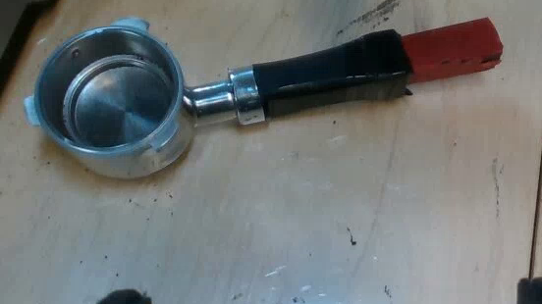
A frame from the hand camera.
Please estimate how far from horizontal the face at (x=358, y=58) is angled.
5°
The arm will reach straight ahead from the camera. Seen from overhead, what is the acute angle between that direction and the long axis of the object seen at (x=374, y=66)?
79°
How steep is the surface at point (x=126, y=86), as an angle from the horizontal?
14°
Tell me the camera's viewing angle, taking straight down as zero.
26°
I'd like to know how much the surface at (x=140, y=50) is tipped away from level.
75°
